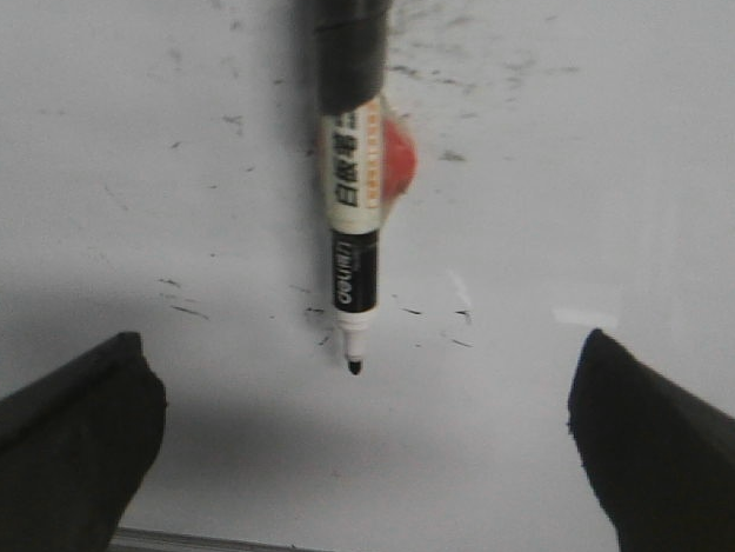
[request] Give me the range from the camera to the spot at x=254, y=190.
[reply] 18.8 cm.
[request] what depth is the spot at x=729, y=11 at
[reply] 15.5 cm.
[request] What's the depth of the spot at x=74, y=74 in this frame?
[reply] 17.0 cm.
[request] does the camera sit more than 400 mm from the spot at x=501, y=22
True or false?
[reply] False.
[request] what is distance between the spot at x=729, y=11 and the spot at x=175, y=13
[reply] 15.3 cm.
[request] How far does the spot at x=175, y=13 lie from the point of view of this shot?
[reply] 15.9 cm.
